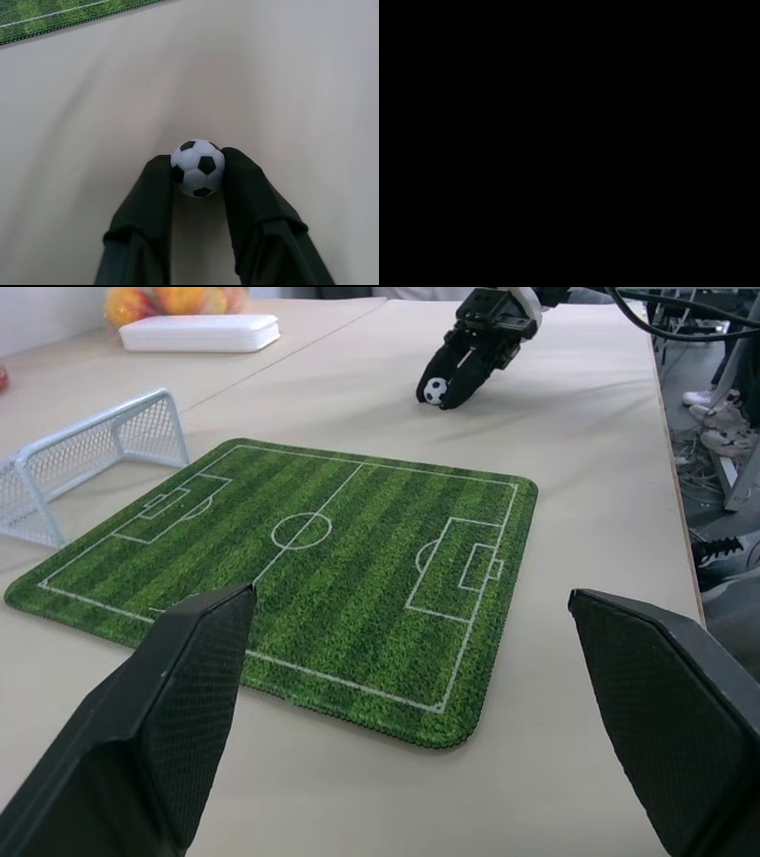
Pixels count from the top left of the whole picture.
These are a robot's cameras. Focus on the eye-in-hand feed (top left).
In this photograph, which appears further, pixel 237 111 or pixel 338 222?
pixel 237 111

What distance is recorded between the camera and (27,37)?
0.144 meters

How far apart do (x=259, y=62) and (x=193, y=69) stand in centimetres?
4.1

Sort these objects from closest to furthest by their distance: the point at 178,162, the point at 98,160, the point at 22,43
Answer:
1. the point at 178,162
2. the point at 98,160
3. the point at 22,43

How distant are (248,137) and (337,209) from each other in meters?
0.049

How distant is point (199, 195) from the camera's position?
0.283 ft

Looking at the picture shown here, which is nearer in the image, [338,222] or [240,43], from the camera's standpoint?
[338,222]

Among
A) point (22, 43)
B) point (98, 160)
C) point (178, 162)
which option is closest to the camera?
point (178, 162)

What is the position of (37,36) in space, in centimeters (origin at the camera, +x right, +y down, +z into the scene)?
(-9.4, -6.6, 14.6)

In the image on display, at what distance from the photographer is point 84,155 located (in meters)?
0.109

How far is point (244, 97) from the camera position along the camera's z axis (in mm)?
128

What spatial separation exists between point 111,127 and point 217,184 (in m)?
0.062

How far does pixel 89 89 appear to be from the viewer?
0.420 feet

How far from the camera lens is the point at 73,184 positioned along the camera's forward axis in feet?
0.335

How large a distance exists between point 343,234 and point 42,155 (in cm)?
13.6

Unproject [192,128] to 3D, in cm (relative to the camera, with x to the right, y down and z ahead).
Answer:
(0.3, -0.7, 11.7)

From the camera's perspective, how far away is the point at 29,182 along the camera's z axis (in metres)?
0.102

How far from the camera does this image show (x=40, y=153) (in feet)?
0.358

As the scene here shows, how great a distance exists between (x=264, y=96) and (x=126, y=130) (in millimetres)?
76

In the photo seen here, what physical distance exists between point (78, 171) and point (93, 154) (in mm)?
10

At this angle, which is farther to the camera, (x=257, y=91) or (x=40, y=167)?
(x=257, y=91)

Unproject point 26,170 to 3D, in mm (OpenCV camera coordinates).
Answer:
(-72, 13, 105)

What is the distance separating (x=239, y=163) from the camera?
0.081m
